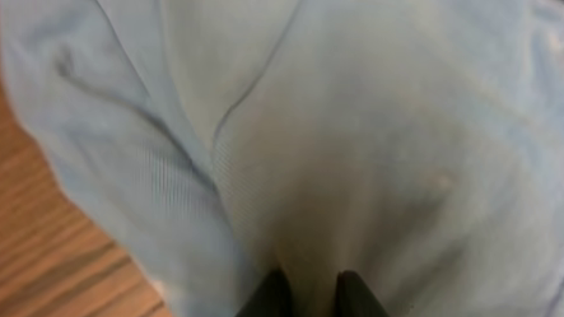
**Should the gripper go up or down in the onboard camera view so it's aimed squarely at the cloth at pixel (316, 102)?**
Up

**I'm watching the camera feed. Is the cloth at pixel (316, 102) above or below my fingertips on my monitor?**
Above

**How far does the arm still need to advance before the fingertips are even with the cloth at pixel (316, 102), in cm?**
6.1 centimeters

